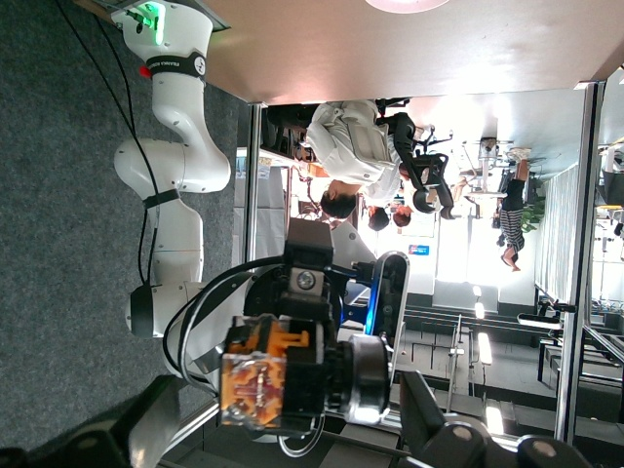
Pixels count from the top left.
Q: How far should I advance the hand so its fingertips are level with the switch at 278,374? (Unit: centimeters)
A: 0.8 centimeters
